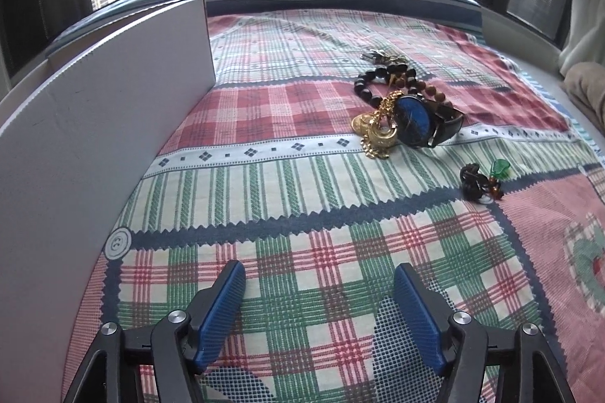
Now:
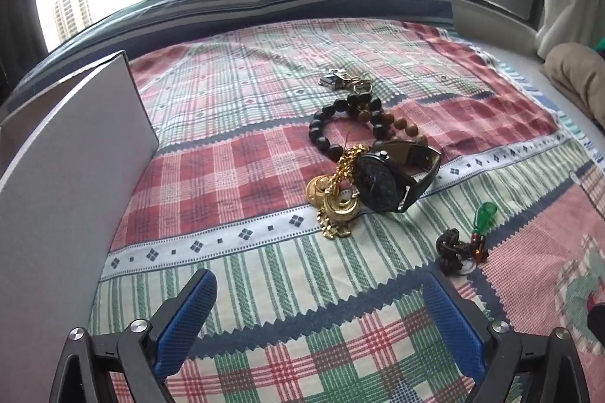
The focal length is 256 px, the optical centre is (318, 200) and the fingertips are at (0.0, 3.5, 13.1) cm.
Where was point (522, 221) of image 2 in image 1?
[532, 181]
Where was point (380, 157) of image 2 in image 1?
[417, 98]
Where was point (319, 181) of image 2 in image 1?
[364, 116]
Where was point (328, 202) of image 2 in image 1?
[372, 129]
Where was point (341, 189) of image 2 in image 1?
[382, 125]
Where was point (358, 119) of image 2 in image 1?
[395, 86]
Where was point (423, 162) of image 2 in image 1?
[450, 114]
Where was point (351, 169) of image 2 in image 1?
[392, 107]
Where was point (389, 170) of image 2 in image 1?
[424, 108]
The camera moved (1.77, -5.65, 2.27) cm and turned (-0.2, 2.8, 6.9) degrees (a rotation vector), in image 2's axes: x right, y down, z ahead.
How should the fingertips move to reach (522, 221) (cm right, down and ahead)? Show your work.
Match in image 1: (532, 181)
Lens distortion: too large to triangulate
Estimated depth ≈ 15.4 cm
Right of the camera ≈ 16.2 cm
Down from the camera ≈ 1.7 cm
Offset = (right, down, depth) − fingertips = (16.2, 1.7, 15.4) − (0.0, 3.5, 13.1) = (16.2, -1.8, 2.3) cm
Would the fingertips close on that exact spot? no
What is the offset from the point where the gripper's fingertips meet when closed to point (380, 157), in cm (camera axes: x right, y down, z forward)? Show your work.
Match in image 1: (417, 98)
Lens distortion: too large to triangulate
Estimated depth ≈ 14.2 cm
Right of the camera ≈ 3.6 cm
Down from the camera ≈ -2.5 cm
Offset = (right, down, depth) − fingertips = (3.6, -2.5, 14.2) − (0.0, 3.5, 13.1) = (3.6, -6.0, 1.1) cm
Would the fingertips close on that exact spot? no
